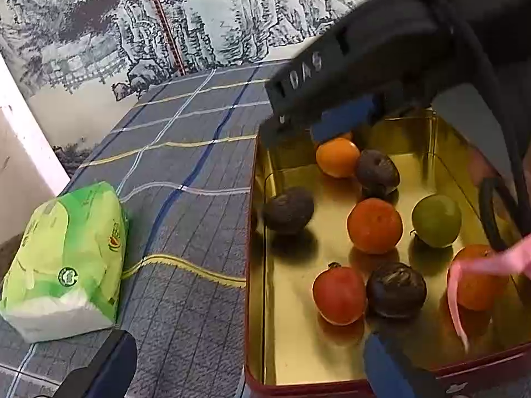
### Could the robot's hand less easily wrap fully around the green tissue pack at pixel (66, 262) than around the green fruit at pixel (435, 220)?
yes

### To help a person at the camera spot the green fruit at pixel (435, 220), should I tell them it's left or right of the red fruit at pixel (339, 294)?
right

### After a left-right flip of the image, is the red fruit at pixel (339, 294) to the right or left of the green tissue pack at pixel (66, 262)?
left

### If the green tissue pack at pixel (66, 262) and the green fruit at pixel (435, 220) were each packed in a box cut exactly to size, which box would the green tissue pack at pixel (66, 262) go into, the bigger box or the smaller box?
the bigger box

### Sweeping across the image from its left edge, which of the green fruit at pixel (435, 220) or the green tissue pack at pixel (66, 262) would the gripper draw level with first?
the green tissue pack

